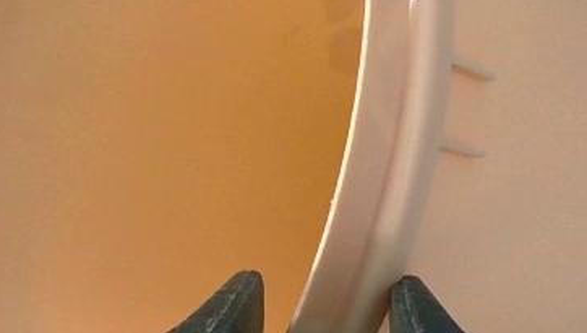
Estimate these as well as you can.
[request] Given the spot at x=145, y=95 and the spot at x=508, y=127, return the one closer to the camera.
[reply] spot at x=508, y=127
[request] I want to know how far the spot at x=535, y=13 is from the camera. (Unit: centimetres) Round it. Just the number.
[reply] 18
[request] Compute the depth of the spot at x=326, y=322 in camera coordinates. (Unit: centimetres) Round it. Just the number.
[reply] 14
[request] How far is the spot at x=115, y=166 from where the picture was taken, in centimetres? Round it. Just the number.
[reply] 31
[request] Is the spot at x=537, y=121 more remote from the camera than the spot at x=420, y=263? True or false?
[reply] true
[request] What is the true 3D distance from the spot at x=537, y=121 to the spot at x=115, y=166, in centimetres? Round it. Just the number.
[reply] 19
